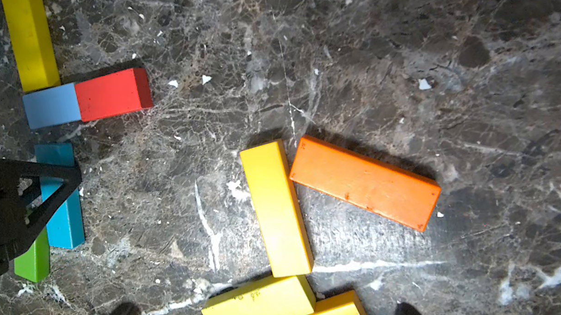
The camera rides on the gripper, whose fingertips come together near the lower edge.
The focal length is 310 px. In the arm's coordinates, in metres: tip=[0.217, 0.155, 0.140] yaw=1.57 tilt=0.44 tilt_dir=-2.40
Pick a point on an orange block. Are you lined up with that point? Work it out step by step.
Orange block: pixel (366, 183)
Going straight down, the gripper lands at: (317, 193)
Error right in the picture ≈ 0.030 m
Error up in the picture ≈ 0.009 m
Picture right, in the arm's axes = (cos(yaw), sin(yaw)) = (cos(1.57), sin(1.57)) = (0.001, 1.000)
Picture up, in the arm's axes = (-sin(yaw), cos(yaw)) = (-1.000, 0.001)
Move = error right × picture right + error up × picture up = 0.030 × (0.001, 1.000) + 0.009 × (-1.000, 0.001) = (-0.009, 0.030) m
Goal = tip + move = (0.217, 0.155) + (-0.009, 0.030) = (0.208, 0.185) m
Length of the move = √((-0.009)² + 0.030²) = 0.031 m
Lined up (within 0.02 m)? 0.031 ≥ 0.02, so no
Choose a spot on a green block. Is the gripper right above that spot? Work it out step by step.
Green block: pixel (32, 265)
Going straight down, the gripper lands at: (317, 193)
Error right in the picture ≈ -0.264 m
Error up in the picture ≈ -0.094 m
Picture right, in the arm's axes = (cos(yaw), sin(yaw)) = (cos(1.57), sin(1.57)) = (0.001, 1.000)
Picture up, in the arm's axes = (-sin(yaw), cos(yaw)) = (-1.000, 0.001)
Move = error right × picture right + error up × picture up = -0.264 × (0.001, 1.000) + (-0.094) × (-1.000, 0.001) = (0.094, -0.264) m
Goal = tip + move = (0.217, 0.155) + (0.094, -0.264) = (0.311, -0.109) m
Length of the move = √(0.094² + (-0.264)²) = 0.280 m
Lined up (within 0.02 m)? 0.280 ≥ 0.02, so no
